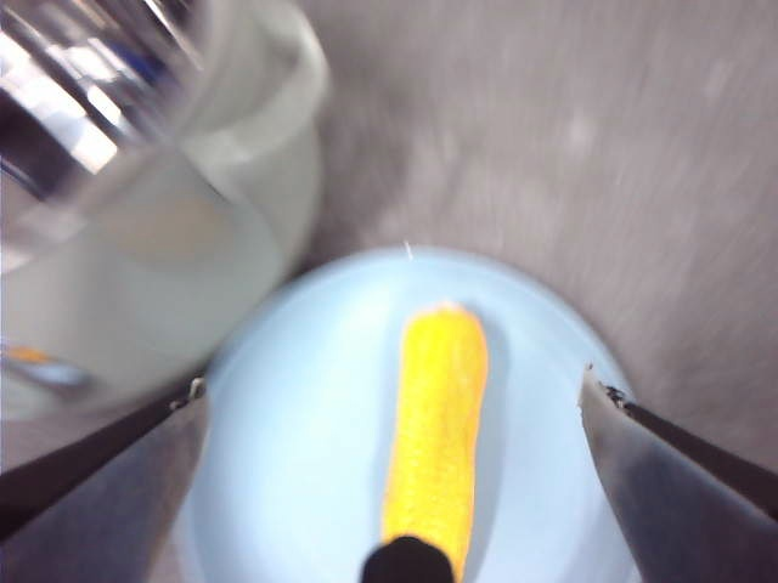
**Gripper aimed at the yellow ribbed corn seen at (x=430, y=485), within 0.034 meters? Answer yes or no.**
no

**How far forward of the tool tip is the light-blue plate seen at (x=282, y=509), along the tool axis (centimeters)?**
8.4

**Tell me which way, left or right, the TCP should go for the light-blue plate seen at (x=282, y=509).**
left

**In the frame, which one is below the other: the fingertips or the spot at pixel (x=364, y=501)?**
the spot at pixel (x=364, y=501)

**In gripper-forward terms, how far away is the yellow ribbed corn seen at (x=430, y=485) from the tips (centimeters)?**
6.1

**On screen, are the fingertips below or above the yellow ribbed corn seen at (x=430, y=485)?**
above

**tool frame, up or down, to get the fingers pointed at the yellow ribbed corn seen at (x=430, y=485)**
down

